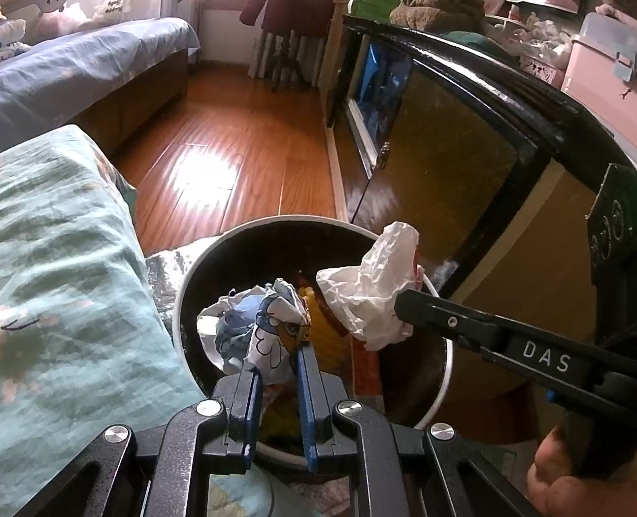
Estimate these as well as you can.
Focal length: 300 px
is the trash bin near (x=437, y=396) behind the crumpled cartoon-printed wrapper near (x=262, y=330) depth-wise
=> Yes
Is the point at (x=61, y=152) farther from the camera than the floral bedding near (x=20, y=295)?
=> Yes
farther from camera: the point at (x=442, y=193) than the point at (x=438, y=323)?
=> Yes
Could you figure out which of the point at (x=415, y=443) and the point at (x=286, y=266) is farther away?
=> The point at (x=286, y=266)
